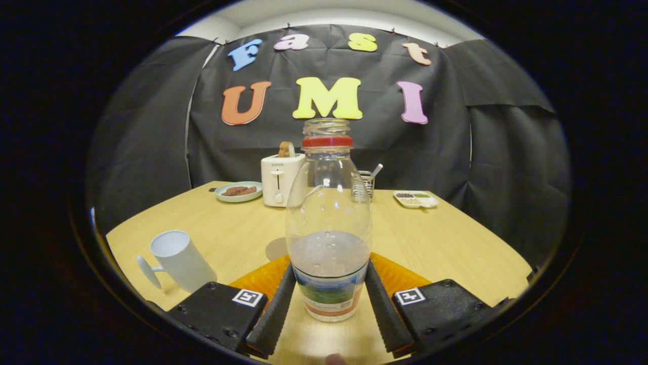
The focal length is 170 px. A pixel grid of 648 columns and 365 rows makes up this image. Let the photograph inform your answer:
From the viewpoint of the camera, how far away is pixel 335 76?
697 millimetres

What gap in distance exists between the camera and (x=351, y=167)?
10.2 centimetres

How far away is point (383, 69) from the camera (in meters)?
0.659

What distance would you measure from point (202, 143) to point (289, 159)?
0.824 meters

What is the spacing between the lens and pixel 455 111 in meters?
0.651

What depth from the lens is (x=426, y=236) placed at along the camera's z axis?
31.3 centimetres

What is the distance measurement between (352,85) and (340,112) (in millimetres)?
205

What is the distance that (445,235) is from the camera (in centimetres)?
30.6

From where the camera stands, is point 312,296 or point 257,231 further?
point 257,231

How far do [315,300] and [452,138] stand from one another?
39.62 inches

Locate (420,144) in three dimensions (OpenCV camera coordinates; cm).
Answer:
(46.5, -25.8, 72.6)

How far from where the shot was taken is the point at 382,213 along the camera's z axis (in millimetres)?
436

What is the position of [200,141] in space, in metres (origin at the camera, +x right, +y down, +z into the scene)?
(-0.844, -0.355, 0.802)

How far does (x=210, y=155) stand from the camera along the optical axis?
2.675 feet

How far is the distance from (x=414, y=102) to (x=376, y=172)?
57.2cm

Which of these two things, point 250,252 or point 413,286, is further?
point 250,252

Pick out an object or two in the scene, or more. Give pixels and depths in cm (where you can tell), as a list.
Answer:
- white cup (180, 260)
- small divided tray (415, 198): 53.2 cm
- white toaster (280, 180): 46.0 cm
- wire rack (366, 184)
- orange coaster (400, 276): 9.4 cm

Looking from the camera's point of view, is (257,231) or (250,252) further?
(257,231)
